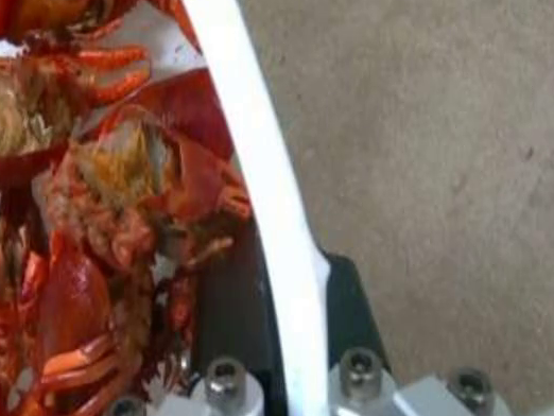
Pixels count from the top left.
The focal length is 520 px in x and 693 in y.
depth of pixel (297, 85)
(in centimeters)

76.3

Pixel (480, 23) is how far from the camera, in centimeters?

71.7

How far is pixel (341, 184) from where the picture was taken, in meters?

0.758

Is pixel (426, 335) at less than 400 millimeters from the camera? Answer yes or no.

No.

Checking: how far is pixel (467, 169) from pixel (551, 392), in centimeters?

24.9

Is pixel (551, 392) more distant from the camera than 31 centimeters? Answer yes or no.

Yes.

